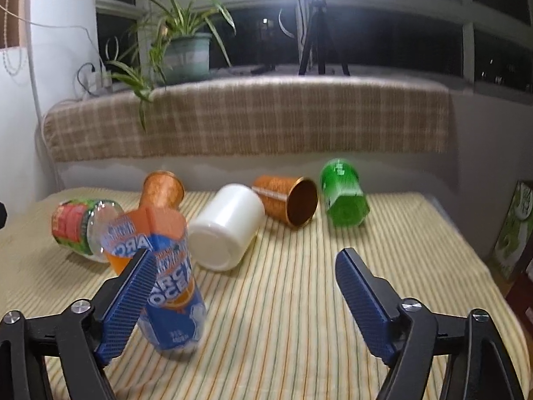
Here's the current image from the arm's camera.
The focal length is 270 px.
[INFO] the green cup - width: 0.057 metres
